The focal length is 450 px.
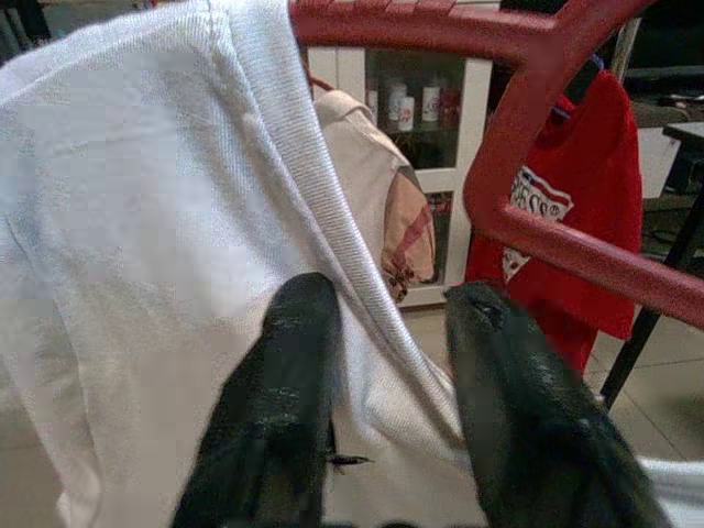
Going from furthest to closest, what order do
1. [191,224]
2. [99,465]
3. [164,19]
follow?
1. [99,465]
2. [191,224]
3. [164,19]

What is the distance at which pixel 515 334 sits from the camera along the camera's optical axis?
74mm

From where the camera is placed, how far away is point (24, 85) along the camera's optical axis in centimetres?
9.5

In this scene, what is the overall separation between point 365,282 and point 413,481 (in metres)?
0.052

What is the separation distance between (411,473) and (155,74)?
10.4cm

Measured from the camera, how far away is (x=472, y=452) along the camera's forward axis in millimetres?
82

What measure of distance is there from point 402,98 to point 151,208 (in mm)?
934

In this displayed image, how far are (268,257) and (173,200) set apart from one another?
0.98 inches

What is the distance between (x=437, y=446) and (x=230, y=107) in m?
0.081

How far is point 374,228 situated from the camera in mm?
543

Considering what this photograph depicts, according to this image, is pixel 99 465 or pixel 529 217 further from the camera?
pixel 99 465

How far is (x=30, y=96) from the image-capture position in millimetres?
95

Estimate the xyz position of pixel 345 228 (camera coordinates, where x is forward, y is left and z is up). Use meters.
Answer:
(0.087, 0.003, 0.007)

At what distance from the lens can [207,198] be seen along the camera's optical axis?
0.321 feet

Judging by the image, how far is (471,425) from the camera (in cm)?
8.2

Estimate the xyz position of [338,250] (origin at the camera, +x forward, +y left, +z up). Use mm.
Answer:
(89, 4, 3)

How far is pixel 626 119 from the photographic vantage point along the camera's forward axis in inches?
22.29

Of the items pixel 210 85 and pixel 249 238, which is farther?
pixel 249 238

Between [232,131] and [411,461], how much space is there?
83 mm

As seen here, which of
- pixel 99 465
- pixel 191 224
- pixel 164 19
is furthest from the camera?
pixel 99 465

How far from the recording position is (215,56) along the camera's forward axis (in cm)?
8.2

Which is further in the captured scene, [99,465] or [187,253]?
[99,465]

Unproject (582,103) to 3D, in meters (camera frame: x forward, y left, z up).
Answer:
(0.596, -0.299, 0.216)
